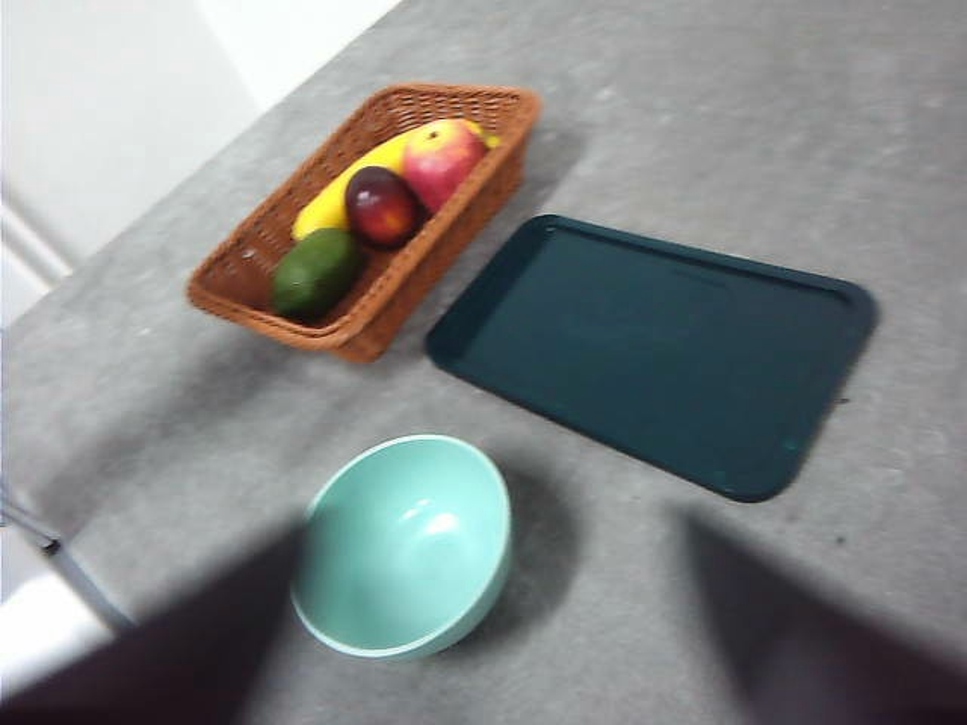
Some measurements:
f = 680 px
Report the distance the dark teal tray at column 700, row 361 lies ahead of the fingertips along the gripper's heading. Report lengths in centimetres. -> 29.1
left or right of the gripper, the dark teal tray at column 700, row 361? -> right
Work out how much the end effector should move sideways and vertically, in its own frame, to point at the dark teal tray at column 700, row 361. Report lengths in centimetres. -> right: 12.7, down: 8.2
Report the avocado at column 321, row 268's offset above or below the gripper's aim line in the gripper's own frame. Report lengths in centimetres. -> down: 5.0
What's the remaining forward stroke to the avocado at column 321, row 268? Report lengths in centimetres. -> 40.5
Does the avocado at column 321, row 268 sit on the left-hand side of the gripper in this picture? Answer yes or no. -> yes
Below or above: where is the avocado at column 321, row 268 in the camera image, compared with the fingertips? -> above
